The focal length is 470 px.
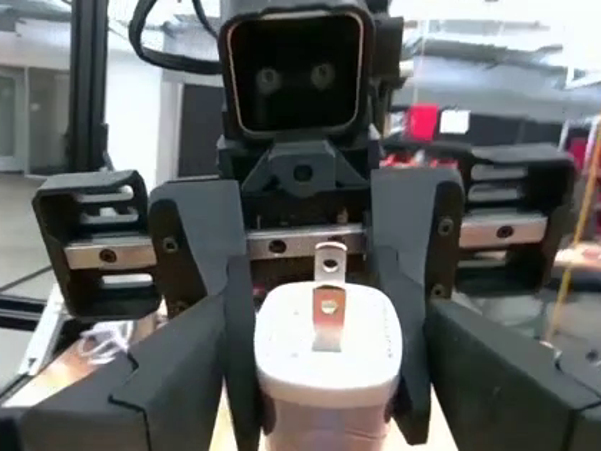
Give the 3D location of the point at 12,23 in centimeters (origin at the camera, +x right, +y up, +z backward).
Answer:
(-306.0, 214.0, -478.0)

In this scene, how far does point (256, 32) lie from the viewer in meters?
0.147

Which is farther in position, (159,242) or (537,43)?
(537,43)

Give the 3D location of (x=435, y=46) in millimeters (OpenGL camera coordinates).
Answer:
(1327, 1759, -4648)

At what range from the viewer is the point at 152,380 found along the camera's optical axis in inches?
2.54

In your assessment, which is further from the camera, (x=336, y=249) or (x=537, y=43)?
(x=537, y=43)

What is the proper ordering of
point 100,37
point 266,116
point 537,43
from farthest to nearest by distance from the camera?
point 537,43 → point 100,37 → point 266,116

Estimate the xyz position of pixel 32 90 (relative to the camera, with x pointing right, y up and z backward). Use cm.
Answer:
(-293.4, 147.0, -493.3)

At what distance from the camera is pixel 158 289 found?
0.530 feet

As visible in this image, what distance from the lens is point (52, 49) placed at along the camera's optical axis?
4873mm

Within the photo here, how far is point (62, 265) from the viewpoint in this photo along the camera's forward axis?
0.159m

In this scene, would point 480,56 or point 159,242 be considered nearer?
point 159,242

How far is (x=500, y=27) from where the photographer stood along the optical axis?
4626 millimetres

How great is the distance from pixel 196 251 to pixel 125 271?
0.039 metres

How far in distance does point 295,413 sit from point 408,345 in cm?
3.1

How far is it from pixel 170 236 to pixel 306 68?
73 mm

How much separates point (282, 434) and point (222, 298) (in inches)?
1.25

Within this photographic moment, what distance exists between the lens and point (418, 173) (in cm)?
14.8

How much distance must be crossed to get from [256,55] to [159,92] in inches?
197.96

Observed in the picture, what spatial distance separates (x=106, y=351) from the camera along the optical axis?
0.552 m

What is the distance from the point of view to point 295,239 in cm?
15.0

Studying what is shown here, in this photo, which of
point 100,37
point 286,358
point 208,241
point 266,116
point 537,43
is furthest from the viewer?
point 537,43

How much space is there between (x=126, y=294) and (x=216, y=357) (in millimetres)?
91
